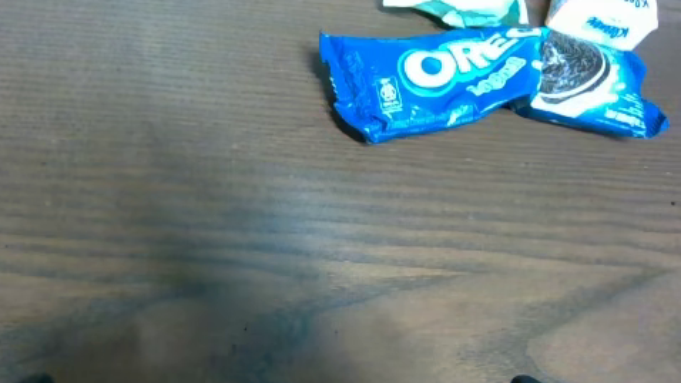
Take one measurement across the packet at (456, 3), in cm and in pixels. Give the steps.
Real size ≈ 7.6 cm
Opposite edges: (383, 3), (524, 3)
Apparent size = 524 - 383 = 141 px
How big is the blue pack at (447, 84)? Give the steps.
Real size ≈ 10.0 cm
Opposite edges: (333, 88), (538, 81)
Apparent size = sqrt((538 - 333)^2 + (88 - 81)^2) = 205 px
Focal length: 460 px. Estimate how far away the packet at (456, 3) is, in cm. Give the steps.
Distance = focal length * real size / apparent size = 460 * 7.6 / 141 = 24.8 cm
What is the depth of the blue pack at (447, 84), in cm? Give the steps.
Distance = focal length * real size / apparent size = 460 * 10.0 / 205 = 22.4 cm
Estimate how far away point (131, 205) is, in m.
0.192
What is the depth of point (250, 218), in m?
0.199
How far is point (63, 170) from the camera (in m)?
0.193
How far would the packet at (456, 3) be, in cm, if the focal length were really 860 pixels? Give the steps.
Distance = focal length * real size / apparent size = 860 * 7.6 / 141 = 46.4 cm
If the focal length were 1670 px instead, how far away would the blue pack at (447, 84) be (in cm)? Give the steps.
Distance = focal length * real size / apparent size = 1670 * 10.0 / 205 = 81.5 cm
